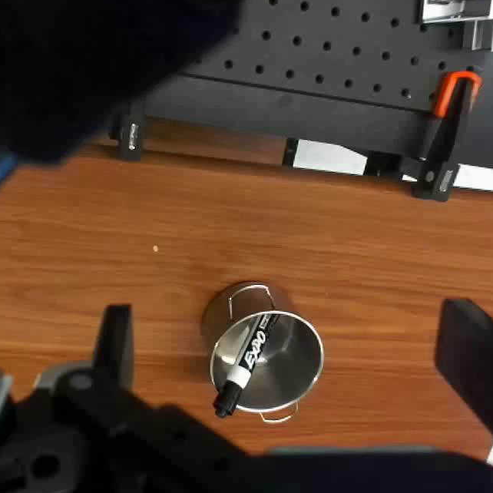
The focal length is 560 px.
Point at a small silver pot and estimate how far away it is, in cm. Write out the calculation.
Position in the image: (290, 362)
Opposite edges: (211, 301), (305, 394)
Span in pixels = √((305 - 211)² + (394 - 301)²) = 132 px
Physical span ≈ 11.6 cm
Distance = focal length × physical span / span in pixels = 560 × 11.6 / 132 = 49.2 cm
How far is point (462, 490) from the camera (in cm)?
9.0
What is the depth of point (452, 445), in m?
0.63
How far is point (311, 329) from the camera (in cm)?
47.9
